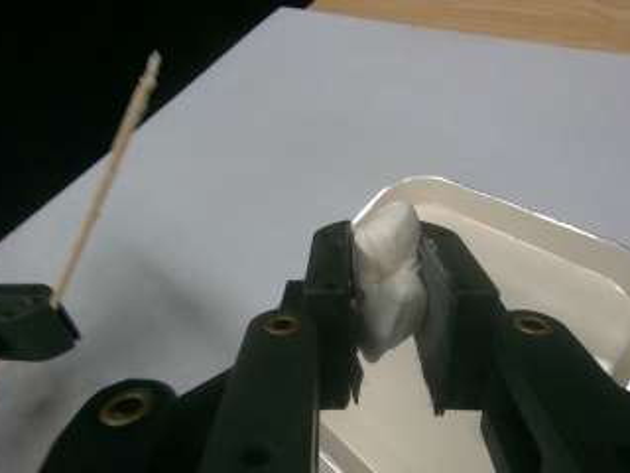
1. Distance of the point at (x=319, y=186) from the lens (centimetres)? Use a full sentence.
The picture puts the point at (x=319, y=186) at a depth of 30.4 centimeters.
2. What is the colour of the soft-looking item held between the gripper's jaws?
White
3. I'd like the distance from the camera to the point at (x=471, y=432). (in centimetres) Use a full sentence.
Measured from the camera, the point at (x=471, y=432) is 17.7 centimeters away.
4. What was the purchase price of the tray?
The price of the tray cannot be determined from the photo.
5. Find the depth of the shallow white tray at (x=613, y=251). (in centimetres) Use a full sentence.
The shallow white tray at (x=613, y=251) sits 18.2 centimeters from the camera.
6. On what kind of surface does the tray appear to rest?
The tray appears to rest on a plain, pale sheet that resembles paper.
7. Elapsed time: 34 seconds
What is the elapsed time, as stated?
The stated elapsed time is 34 seconds.
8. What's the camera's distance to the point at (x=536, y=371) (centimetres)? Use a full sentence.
In this image, the depth of the point at (x=536, y=371) is roughly 5.8 centimeters.
